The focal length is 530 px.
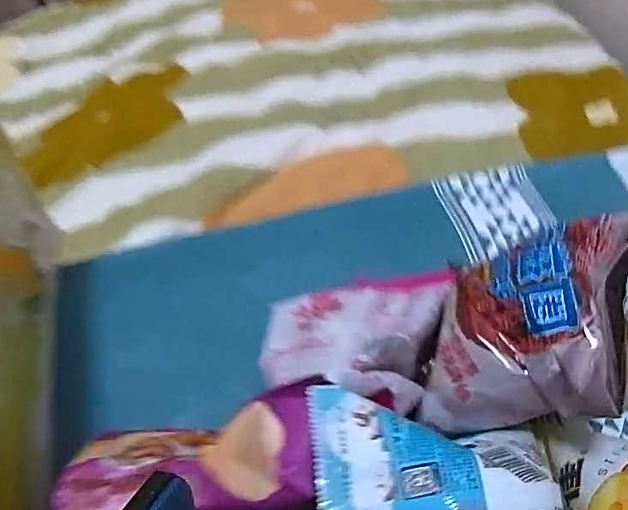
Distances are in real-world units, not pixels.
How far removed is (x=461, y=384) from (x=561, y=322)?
0.055m

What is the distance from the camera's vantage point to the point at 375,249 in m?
0.316

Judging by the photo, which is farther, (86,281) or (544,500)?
(86,281)

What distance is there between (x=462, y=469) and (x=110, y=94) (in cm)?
75.9

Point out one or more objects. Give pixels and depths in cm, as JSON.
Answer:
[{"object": "teal-covered table", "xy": [136, 320], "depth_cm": 29.5}]

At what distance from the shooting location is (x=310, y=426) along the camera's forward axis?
0.641ft

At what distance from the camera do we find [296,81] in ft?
2.445

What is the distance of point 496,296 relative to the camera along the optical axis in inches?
8.06

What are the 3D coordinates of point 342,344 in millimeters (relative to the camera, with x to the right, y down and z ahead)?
(12, 38, 228)

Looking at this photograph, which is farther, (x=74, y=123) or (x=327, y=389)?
(x=74, y=123)

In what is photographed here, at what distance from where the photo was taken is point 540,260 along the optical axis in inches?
7.73

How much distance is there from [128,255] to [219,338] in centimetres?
9.5

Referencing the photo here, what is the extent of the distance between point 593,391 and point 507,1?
0.923 metres

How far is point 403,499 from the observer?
0.539 ft

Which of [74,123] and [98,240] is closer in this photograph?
[98,240]

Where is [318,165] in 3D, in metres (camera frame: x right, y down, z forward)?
(0.003, -0.107, 0.630)

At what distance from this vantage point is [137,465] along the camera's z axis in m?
0.167

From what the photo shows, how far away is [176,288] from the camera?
1.010ft
